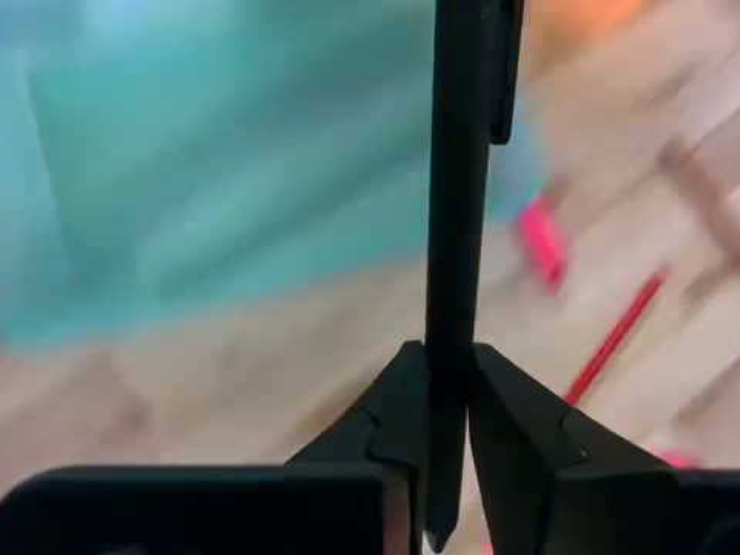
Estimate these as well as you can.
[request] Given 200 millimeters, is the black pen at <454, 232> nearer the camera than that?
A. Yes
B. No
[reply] A. Yes
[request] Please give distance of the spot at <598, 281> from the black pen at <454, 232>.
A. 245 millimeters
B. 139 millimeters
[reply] A. 245 millimeters
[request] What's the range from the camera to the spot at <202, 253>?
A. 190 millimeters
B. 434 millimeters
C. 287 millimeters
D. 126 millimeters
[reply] C. 287 millimeters
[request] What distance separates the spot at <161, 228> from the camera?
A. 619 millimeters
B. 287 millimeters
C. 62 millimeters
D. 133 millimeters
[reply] B. 287 millimeters
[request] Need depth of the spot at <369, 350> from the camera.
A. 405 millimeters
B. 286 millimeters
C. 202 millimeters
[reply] B. 286 millimeters
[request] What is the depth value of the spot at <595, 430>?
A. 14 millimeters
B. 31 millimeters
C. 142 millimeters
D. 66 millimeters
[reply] D. 66 millimeters
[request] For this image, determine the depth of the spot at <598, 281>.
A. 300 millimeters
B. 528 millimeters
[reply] A. 300 millimeters
